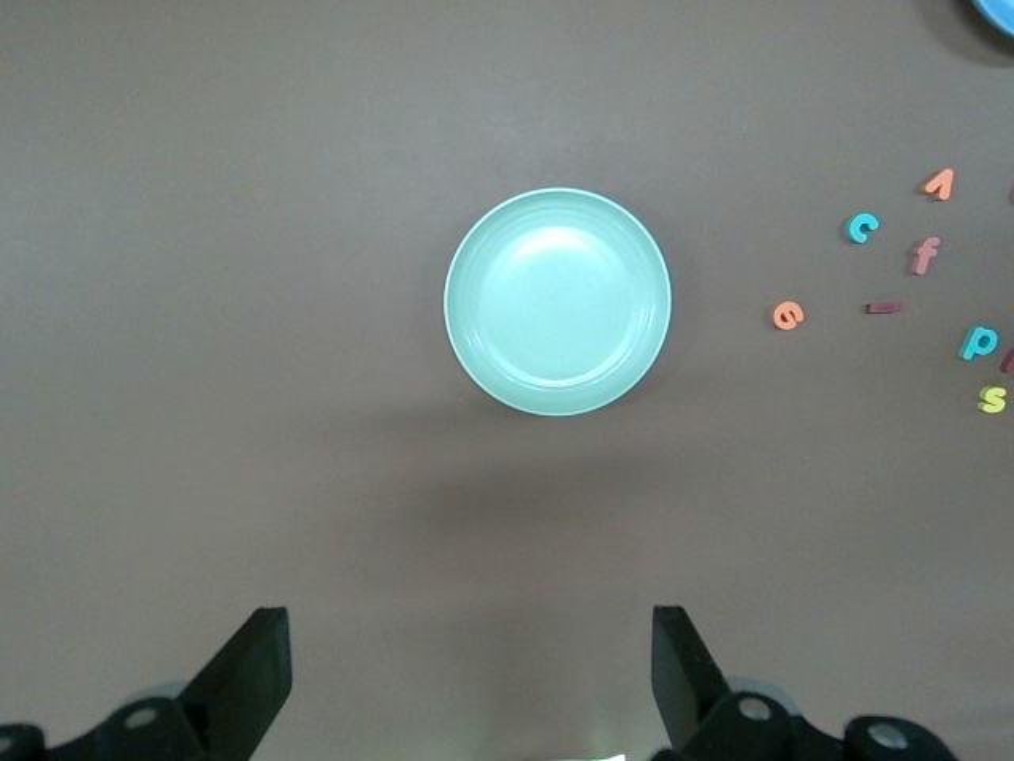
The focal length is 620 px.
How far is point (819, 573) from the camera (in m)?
0.613
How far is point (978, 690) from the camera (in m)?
0.640
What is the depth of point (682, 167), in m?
0.534
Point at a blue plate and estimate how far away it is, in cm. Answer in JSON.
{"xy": [558, 297], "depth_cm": 55.1}
